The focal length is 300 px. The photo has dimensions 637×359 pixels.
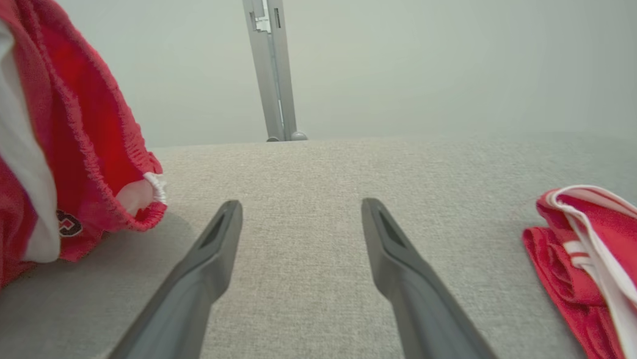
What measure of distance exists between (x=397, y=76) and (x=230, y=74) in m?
0.352

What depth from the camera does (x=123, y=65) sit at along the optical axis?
64.8cm

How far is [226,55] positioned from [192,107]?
15.4 centimetres

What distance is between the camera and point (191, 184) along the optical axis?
310mm

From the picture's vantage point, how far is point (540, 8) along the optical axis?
1.809ft

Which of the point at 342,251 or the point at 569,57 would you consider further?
the point at 569,57

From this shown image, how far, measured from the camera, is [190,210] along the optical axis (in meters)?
0.270

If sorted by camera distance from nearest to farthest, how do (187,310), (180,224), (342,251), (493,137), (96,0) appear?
(187,310) → (342,251) → (180,224) → (493,137) → (96,0)

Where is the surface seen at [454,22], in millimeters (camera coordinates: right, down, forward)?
(250, -288, 576)

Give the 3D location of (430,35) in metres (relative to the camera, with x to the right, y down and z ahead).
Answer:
(0.211, -0.272, 0.591)

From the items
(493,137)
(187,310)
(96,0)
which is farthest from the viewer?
(96,0)

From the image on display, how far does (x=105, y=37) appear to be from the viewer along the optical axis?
61.6cm

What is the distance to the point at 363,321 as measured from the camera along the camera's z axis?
0.177 meters

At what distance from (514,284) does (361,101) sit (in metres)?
0.532

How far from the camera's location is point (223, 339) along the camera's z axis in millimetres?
169

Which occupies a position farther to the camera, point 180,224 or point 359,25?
point 359,25

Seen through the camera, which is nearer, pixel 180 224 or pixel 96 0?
pixel 180 224

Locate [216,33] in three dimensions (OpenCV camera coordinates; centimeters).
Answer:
(-20.9, -29.9, 60.4)

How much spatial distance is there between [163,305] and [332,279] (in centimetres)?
14.9

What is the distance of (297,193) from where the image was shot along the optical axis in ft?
0.930

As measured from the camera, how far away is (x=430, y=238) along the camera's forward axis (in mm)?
229

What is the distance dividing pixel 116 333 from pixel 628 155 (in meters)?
0.490

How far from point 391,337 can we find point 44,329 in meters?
0.220
